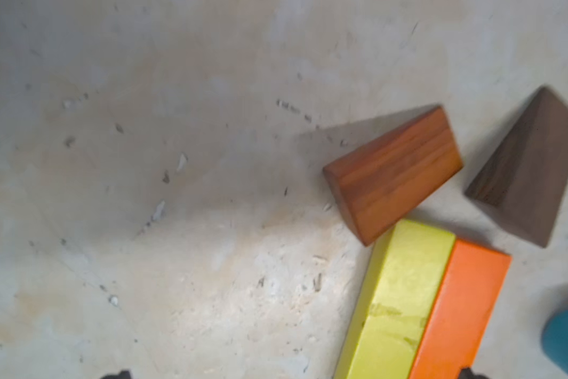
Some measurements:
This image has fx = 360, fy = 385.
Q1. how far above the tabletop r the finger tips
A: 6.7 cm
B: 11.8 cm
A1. A

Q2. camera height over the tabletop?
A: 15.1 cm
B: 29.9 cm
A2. A

